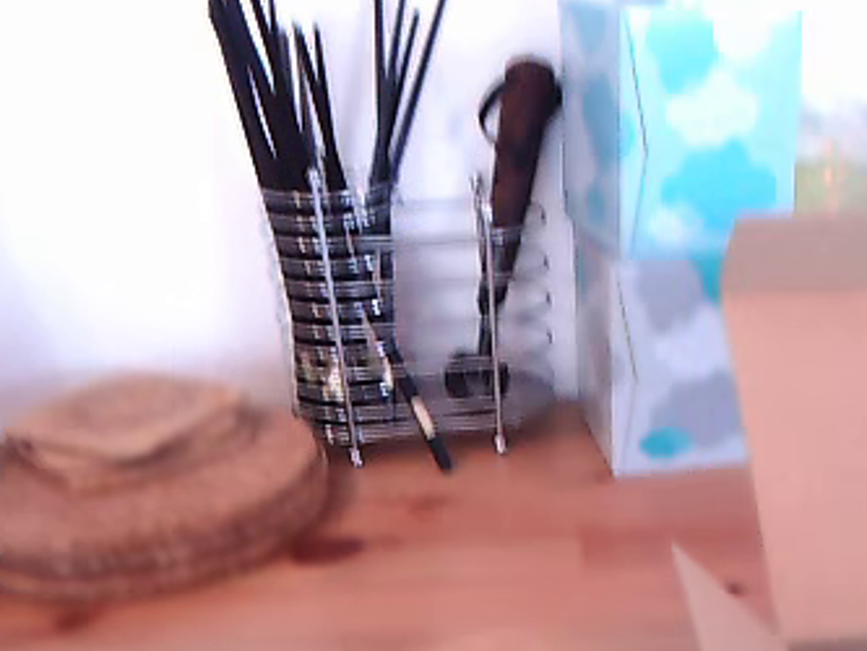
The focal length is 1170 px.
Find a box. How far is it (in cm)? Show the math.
Pixel: (683, 92)
Edges: (680, 3), (680, 256)
Apparent size = 256 - 3 = 253 px
Real size ≈ 11.9 cm
Distance = focal length * real size / apparent size = 1170 * 11.9 / 253 = 55.0 cm
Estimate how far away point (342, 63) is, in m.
0.63
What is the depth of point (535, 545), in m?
0.55
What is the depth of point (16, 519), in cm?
52.9
